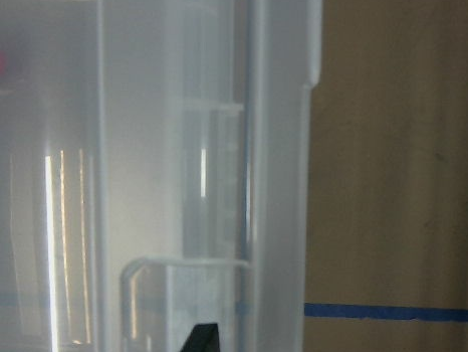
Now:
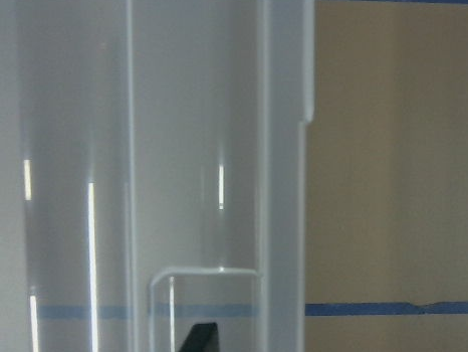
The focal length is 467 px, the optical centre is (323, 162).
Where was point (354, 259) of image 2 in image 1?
out of view
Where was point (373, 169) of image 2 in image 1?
out of view
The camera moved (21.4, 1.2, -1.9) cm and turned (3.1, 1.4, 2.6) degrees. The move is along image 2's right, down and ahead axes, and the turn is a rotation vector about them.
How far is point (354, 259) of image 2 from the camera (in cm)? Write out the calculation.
Same point in image 1: out of view, so can't triangulate
Depth by eye ≈ 36.1 cm
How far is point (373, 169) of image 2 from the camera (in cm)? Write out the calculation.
Same point in image 1: out of view, so can't triangulate
Depth by eye ≈ 35.6 cm
